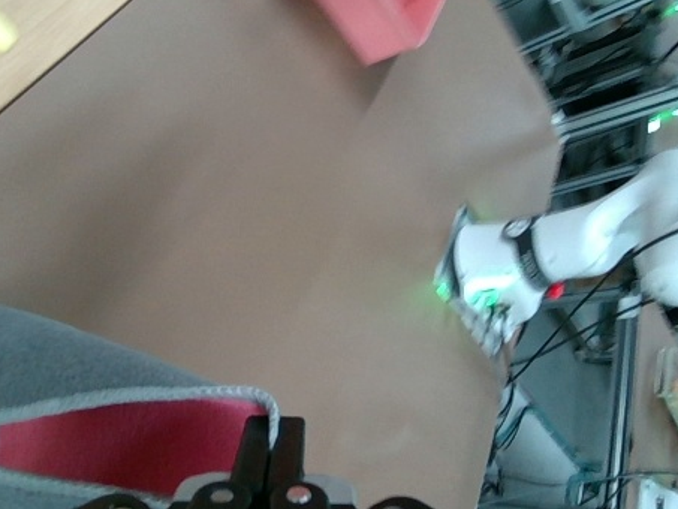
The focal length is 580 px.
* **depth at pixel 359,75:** 0.940 m.
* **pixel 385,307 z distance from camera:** 0.879 m.
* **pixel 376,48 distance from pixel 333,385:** 0.553 m.
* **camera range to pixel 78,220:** 0.554 m.
